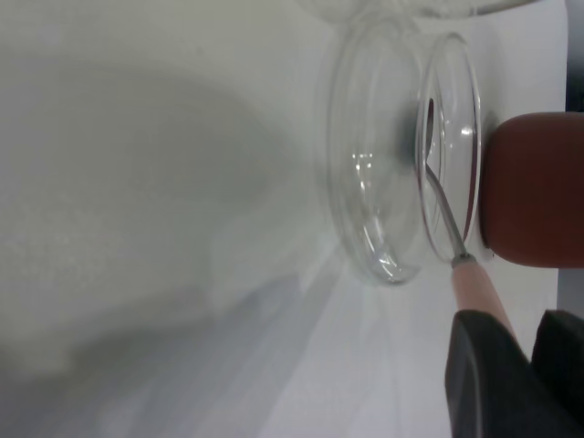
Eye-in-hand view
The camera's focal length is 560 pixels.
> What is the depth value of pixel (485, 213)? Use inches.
13.0 inches.
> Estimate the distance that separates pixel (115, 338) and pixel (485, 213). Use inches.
10.7 inches.
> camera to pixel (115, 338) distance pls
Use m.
0.099 meters.
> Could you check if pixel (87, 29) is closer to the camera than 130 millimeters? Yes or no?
Yes.
